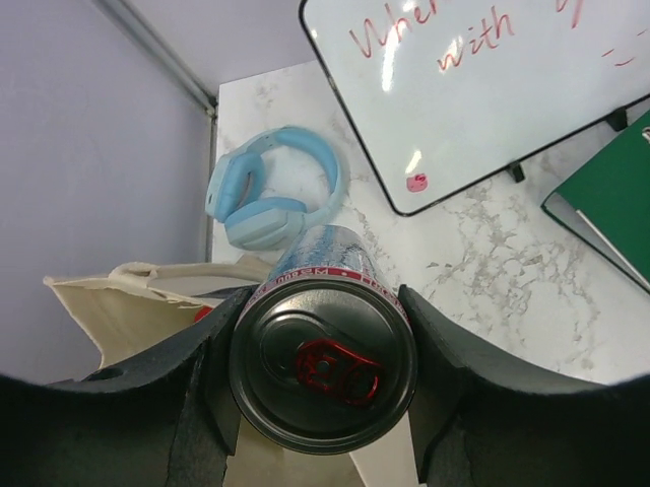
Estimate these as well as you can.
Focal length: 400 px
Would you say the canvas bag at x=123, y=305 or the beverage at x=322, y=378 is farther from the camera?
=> the canvas bag
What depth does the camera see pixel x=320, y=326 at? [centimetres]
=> 10.7 cm
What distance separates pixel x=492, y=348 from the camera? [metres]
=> 0.088 m
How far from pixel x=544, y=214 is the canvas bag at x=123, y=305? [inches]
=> 19.9 in
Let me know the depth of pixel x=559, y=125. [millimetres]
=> 509 mm
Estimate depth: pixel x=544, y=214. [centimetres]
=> 52.2 cm
